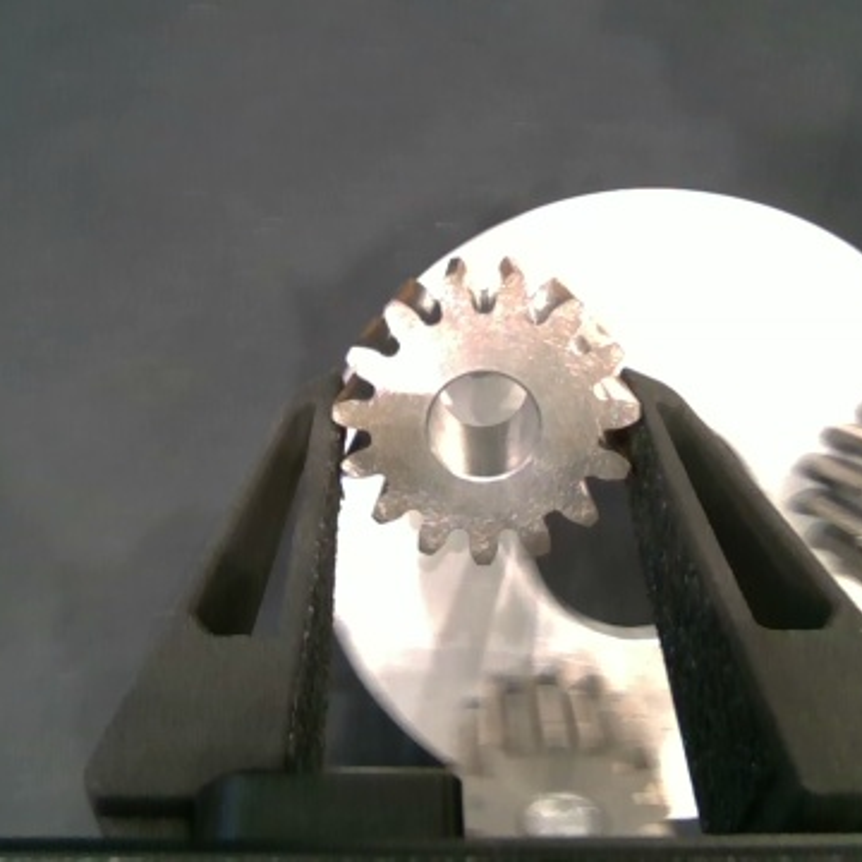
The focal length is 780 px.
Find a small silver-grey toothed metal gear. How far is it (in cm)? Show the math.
Position in the image: (468, 386)
Opposite edges: (377, 326), (595, 505)
Size in pixels = sqrt((595 - 377)^2 + (505 - 326)^2) = 282 px
Physical size ≈ 3.9 cm
Distance = focal length * physical size / size in pixels = 780 * 3.9 / 282 = 10.8 cm
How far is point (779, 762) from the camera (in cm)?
6.5
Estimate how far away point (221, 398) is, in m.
0.170
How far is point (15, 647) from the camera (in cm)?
18.4
